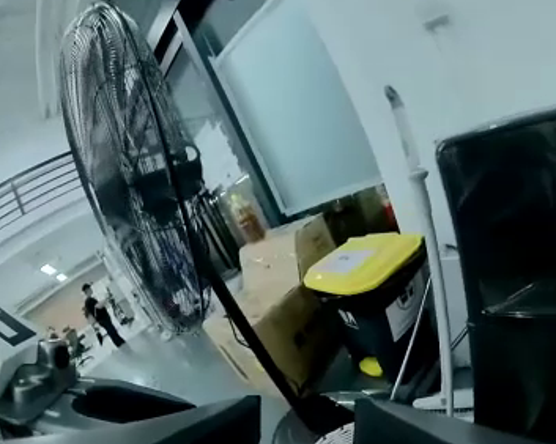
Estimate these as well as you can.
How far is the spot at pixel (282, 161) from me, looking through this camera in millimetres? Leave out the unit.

1590

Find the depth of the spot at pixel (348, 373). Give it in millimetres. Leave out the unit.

880

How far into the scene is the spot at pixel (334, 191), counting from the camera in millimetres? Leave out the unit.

1421

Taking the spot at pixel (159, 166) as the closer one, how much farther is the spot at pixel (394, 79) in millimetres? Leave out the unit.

166

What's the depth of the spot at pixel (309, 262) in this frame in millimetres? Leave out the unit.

1105

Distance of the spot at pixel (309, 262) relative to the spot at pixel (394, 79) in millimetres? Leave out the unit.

812

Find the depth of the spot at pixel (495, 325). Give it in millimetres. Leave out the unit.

122

